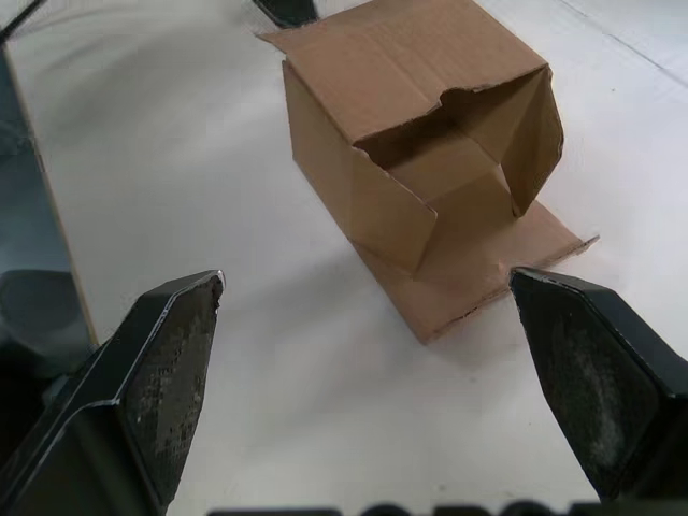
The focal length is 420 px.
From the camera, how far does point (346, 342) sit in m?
0.19

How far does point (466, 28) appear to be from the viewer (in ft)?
0.66

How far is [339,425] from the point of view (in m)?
0.17

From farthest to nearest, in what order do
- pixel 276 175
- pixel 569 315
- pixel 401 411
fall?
pixel 276 175
pixel 401 411
pixel 569 315

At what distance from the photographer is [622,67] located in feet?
0.97

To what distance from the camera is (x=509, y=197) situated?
22.5cm

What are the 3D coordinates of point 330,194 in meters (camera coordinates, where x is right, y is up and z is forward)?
(-0.007, 0.032, 0.212)

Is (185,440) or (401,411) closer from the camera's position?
(185,440)

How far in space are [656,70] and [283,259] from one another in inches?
11.82

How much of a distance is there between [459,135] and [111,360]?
0.752ft

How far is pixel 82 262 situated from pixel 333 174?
0.14m

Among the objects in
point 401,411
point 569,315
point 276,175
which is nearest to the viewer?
point 569,315

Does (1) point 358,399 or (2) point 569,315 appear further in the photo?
(1) point 358,399

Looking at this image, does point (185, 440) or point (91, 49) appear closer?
point (185, 440)

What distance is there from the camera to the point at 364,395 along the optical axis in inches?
6.87

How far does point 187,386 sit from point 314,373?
0.11 m

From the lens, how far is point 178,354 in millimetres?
73

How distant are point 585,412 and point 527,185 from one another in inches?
6.08

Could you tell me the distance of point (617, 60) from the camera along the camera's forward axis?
30.1cm

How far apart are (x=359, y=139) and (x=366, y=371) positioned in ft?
0.32

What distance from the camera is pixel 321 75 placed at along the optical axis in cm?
18.7

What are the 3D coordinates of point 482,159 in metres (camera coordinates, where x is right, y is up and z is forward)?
(0.079, 0.056, 0.238)

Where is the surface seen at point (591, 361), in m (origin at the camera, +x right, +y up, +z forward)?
(0.042, -0.017, 0.069)
